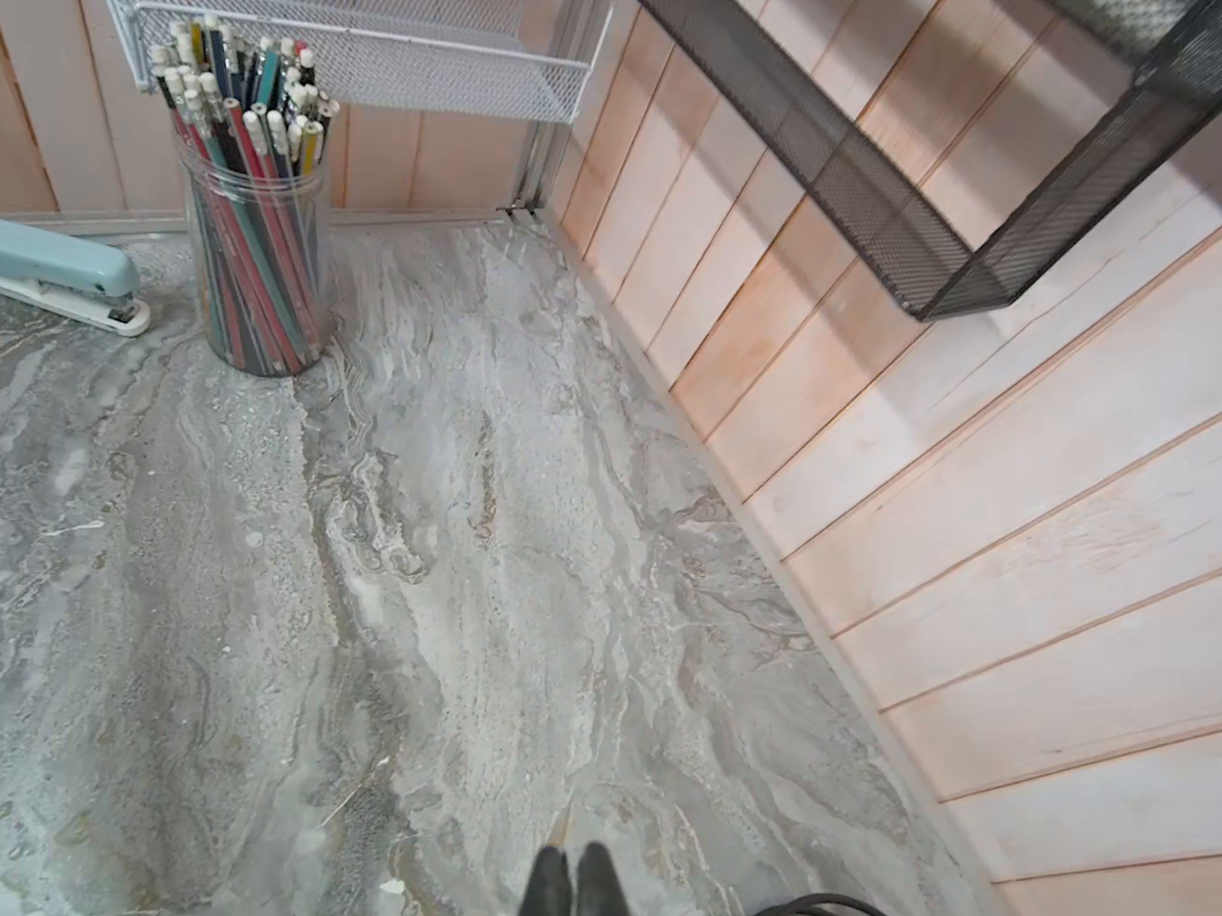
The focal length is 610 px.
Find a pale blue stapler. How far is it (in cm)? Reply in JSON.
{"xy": [77, 277], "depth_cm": 39.5}
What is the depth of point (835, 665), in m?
0.523
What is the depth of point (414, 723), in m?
0.375
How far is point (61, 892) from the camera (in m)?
0.285
